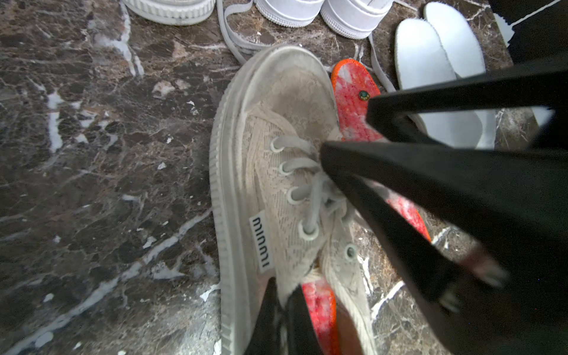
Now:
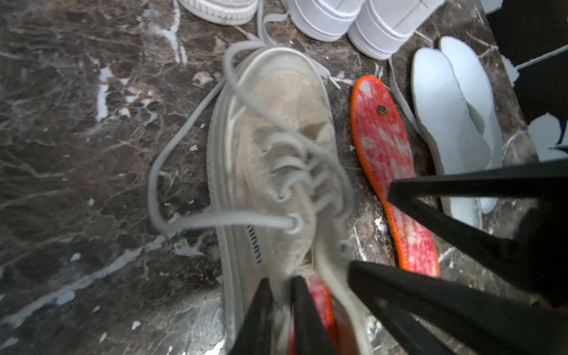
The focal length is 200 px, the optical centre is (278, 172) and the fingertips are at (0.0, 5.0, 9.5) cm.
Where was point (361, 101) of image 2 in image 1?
[341, 89]
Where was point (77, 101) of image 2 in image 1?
[27, 135]
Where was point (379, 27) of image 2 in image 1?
[354, 5]
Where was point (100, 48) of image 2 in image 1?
[44, 72]
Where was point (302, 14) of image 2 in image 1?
[267, 1]
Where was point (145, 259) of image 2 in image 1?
[123, 288]
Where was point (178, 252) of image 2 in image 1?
[157, 276]
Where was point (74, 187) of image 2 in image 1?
[36, 226]
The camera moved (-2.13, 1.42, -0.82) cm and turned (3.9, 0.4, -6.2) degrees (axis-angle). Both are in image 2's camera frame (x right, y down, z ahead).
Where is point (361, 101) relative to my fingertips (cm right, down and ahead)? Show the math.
In image 1: (341, 89)
Lens distortion: small, but non-square pixels can throw off triangulation
Depth: about 22.9 cm
Right of the camera: about 9.6 cm
Down from the camera: about -7.6 cm
Offset = (right, down, depth) - fingertips = (9.6, -7.6, 22.9) - (0.0, 5.0, 9.5) = (9.6, -12.6, 13.4) cm
Between the fingers? no
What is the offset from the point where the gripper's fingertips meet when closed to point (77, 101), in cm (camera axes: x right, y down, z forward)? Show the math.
In image 1: (27, 135)
Lens distortion: small
Corrected for the turn = (27, 135) rotated by (-3.9, -0.4, 6.2) degrees = (32, 122)
Parallax in x = 32 - 77 = -45 px
Pixels from centre = 32 - 278 = -246 px
Depth = (focal length * move right - pixels from centre * move ahead) / parallax = (200 * (-2.13) - (-246) * (-0.82)) / (-45) = (-426 - 201.72) / (-45) = -627.72 / (-45) = 13.9 cm
Right of the camera: about -14.1 cm
Down from the camera: about -4.6 cm
Offset = (right, down, depth) - fingertips = (-14.1, -4.6, 13.9) - (0.0, 5.0, 9.5) = (-14.1, -9.6, 4.4) cm
Between the fingers? no
